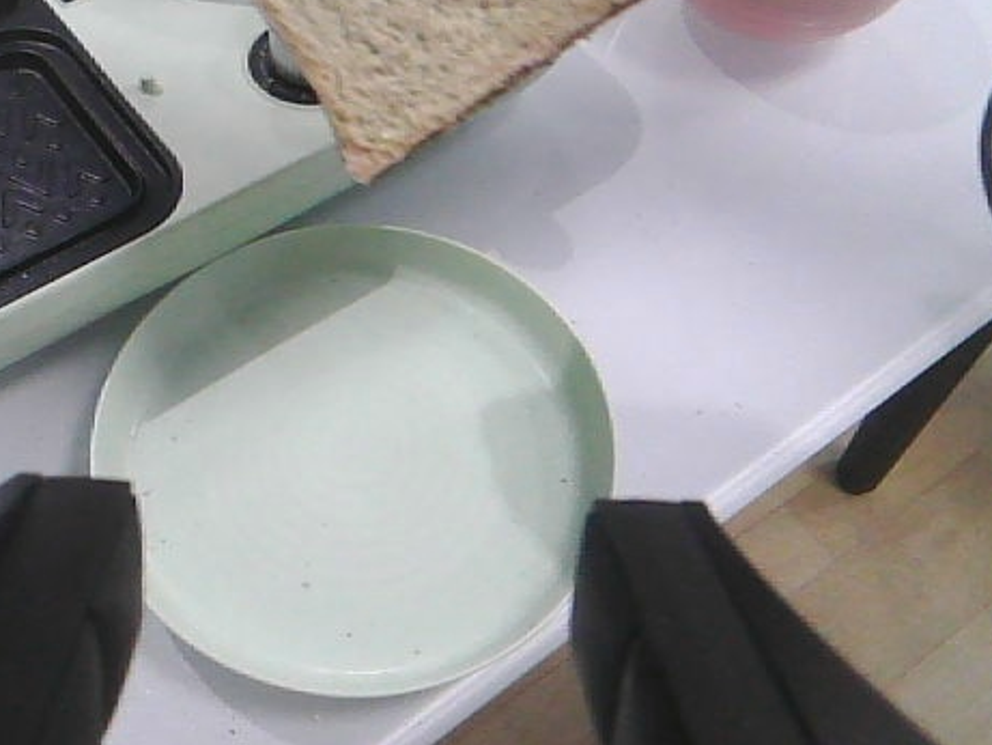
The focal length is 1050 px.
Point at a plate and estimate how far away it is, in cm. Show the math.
Pixel: (353, 423)
Edges: (268, 237), (451, 678)
Size in the image = √((451 - 268)² + (678 - 237)²) = 477 px
Physical size ≈ 18.0 cm
Distance from the camera = focal length × physical size / size in the image = 1050 × 18.0 / 477 = 39.6 cm
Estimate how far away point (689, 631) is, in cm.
8.8
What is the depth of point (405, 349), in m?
0.41
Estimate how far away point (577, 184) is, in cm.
46.9
